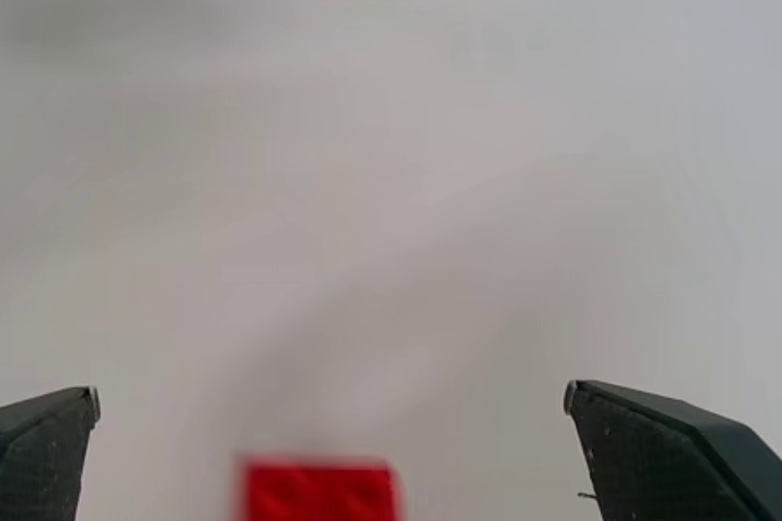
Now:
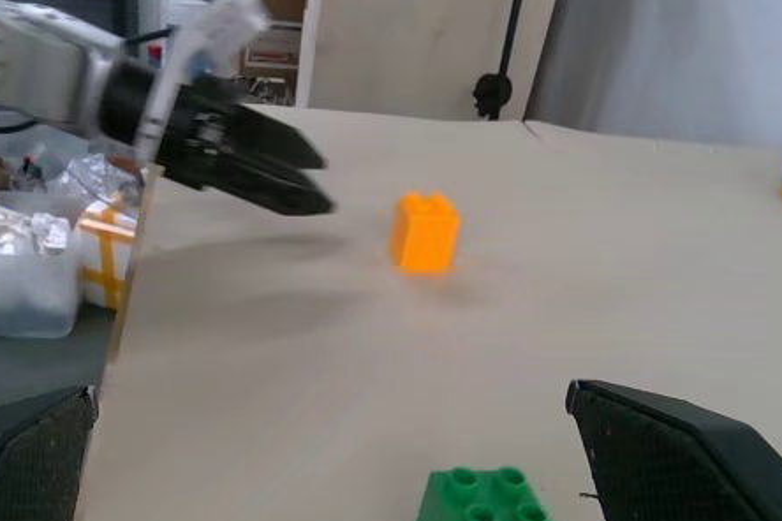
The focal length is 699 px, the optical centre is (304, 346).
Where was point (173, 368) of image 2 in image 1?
out of view
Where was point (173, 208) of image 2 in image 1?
out of view
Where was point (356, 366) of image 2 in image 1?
[224, 23]
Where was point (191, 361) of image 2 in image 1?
out of view
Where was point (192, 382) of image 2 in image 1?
[32, 17]
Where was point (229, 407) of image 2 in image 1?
[65, 47]
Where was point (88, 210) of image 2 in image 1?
out of view
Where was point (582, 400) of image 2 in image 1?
on the gripper
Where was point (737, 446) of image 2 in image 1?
on the gripper
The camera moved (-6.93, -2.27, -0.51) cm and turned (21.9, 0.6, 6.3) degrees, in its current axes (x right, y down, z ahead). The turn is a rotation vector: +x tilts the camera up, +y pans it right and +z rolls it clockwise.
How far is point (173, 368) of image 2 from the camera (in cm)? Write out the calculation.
In image 1: out of view, so can't triangulate
Estimated depth ≈ 31.0 cm
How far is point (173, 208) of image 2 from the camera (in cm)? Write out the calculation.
In image 1: out of view, so can't triangulate
Estimated depth ≈ 46.3 cm
